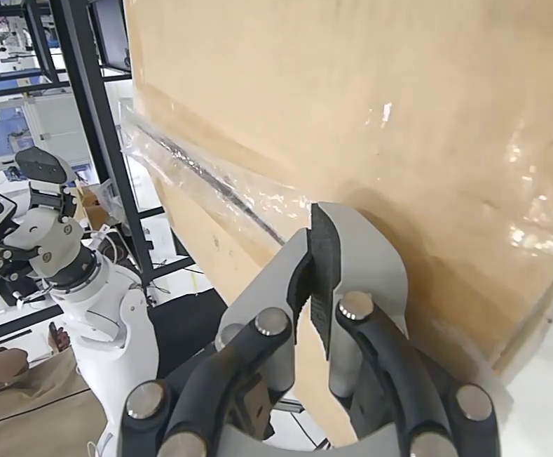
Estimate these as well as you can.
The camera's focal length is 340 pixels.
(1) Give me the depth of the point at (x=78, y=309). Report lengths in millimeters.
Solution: 479
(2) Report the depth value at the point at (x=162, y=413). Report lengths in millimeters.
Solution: 72
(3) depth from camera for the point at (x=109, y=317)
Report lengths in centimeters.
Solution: 50.6
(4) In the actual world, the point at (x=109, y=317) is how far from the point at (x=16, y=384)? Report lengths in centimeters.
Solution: 68.2
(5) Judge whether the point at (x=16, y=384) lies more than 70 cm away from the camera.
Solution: Yes.
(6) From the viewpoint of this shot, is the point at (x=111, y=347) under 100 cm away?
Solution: Yes.
